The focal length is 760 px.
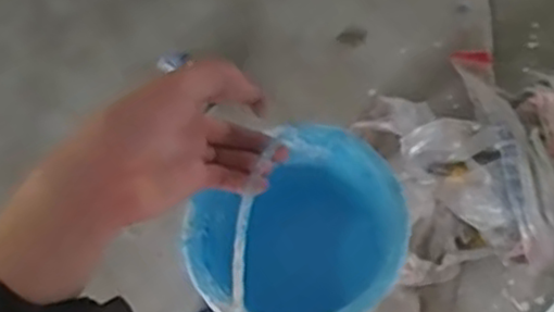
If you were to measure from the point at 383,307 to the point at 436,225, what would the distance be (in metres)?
0.212

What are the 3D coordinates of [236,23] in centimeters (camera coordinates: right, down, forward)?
(-11.1, -36.3, 208.2)

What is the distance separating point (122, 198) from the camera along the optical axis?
429 millimetres

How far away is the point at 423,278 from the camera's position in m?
1.614

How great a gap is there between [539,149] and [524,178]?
0.066 m

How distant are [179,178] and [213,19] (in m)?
1.664

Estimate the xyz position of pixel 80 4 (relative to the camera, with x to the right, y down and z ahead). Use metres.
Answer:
(-0.526, -0.407, 2.074)

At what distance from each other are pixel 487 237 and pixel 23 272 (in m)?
1.271

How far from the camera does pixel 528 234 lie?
150.7cm

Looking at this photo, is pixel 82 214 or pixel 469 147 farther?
pixel 469 147

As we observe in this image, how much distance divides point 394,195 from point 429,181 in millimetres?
941

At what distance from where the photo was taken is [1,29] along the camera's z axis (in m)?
2.051

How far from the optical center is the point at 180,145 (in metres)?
0.477

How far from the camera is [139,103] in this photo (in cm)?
42.0

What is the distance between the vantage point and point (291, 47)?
2.044 metres

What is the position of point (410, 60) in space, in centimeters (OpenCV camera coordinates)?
(34.4, -24.7, 193.7)

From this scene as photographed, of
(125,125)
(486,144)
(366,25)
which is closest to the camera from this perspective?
(125,125)

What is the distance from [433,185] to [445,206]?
0.243ft

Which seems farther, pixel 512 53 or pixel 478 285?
pixel 512 53

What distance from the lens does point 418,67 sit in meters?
1.921

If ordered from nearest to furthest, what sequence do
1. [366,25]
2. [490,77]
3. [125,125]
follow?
1. [125,125]
2. [490,77]
3. [366,25]

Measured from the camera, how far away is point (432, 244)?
1.627 m

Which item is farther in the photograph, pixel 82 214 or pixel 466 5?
pixel 466 5
